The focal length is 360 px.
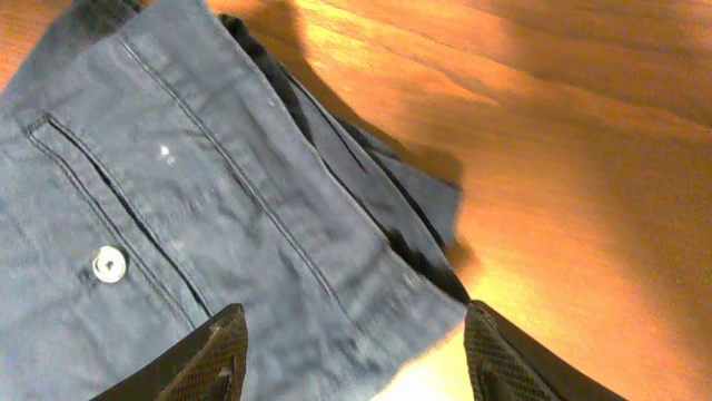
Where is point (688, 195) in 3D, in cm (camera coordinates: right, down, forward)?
(18.2, -0.2, 19.4)

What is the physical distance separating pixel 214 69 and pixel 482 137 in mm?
157

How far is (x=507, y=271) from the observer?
0.659ft

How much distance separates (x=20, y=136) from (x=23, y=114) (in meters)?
0.01

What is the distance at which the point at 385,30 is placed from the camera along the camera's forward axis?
207mm

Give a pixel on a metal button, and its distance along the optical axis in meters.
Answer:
[109, 264], 0.215 meters

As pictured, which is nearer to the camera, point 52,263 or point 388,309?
point 388,309

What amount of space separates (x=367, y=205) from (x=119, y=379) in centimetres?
18.1

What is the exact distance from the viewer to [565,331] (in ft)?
0.65

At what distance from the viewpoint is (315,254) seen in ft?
0.66

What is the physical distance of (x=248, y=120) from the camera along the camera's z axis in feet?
0.67

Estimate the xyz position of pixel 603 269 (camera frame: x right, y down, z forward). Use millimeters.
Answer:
(138, 39, 197)

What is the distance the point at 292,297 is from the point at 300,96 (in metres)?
0.12

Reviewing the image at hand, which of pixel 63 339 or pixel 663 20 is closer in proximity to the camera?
pixel 663 20

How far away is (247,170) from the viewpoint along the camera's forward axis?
0.666 feet

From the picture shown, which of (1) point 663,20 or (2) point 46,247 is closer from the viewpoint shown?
(1) point 663,20

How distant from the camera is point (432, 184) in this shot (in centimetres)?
20.2

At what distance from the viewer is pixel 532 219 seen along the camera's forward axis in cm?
20.0
